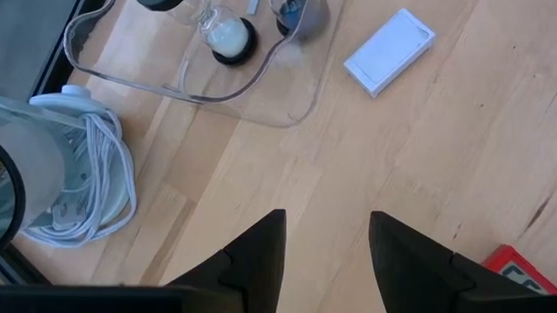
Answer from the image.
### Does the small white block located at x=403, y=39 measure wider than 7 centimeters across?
No

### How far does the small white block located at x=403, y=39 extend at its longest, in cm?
6.4 centimeters.

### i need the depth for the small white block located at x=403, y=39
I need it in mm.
Estimated at 242 millimeters.

